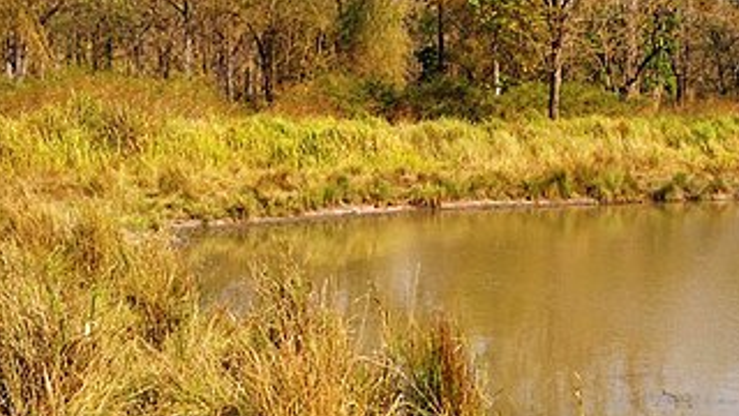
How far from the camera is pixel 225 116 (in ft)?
52.6

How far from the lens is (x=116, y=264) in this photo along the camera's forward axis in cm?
648

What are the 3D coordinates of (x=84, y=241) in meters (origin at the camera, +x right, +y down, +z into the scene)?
(-1.65, 0.19, 6.94)

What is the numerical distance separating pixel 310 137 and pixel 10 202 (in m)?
6.14

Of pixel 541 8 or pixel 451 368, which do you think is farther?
pixel 541 8

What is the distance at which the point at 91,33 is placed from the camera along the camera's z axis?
38.1 meters

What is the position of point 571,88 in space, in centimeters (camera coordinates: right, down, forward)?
(352, -207, 1978)

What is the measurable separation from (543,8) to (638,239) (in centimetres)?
923

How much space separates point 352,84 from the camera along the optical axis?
61.4 feet

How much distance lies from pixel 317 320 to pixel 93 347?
2.75 feet

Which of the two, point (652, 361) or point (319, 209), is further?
point (319, 209)

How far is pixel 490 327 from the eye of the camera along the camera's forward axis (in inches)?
258

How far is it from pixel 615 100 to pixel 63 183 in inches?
448

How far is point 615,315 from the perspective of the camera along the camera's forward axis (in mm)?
6890

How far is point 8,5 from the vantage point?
1726 centimetres

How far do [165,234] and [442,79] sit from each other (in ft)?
41.8

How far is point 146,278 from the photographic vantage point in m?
5.99

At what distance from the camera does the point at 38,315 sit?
14.0ft

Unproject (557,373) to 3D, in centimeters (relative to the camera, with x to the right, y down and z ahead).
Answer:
(91, 80, 556)

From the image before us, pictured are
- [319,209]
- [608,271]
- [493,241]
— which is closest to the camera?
[608,271]

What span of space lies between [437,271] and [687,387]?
336cm

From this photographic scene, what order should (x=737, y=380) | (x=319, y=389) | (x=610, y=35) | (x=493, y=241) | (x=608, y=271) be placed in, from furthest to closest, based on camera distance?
(x=610, y=35) → (x=493, y=241) → (x=608, y=271) → (x=737, y=380) → (x=319, y=389)

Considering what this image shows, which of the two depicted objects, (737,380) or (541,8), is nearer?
(737,380)
